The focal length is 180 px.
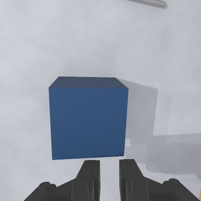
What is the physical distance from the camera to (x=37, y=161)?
16.4 centimetres

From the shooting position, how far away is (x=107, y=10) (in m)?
0.137

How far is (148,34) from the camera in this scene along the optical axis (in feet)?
0.471

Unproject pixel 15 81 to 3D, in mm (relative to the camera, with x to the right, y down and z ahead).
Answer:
(-65, -15, 144)

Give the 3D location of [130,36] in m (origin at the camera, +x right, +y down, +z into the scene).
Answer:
(0.024, -0.051, 0.143)

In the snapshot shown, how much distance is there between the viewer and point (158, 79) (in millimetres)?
154

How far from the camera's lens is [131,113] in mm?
160

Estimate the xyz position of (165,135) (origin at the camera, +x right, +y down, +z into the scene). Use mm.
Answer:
(62, 33, 170)

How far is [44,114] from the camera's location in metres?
0.153

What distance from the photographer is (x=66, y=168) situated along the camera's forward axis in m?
0.169

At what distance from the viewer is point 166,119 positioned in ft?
0.542

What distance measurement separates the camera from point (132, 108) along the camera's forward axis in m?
0.159
